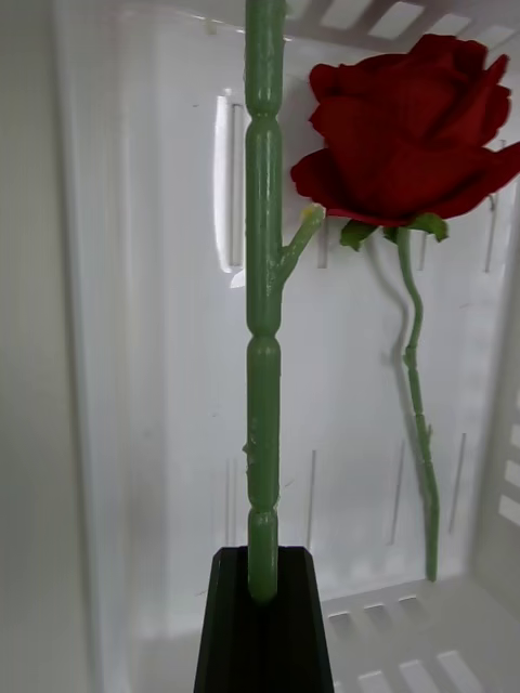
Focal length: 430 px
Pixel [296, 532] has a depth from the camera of 26 cm.
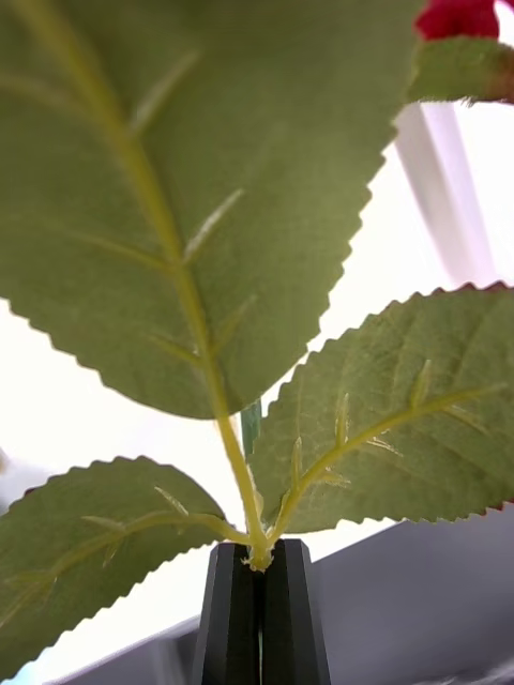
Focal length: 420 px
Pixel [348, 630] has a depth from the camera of 42 cm.
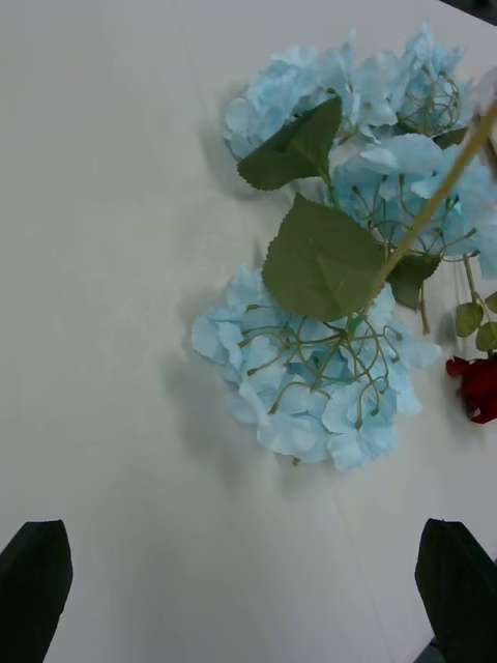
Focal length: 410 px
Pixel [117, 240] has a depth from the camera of 26 cm.
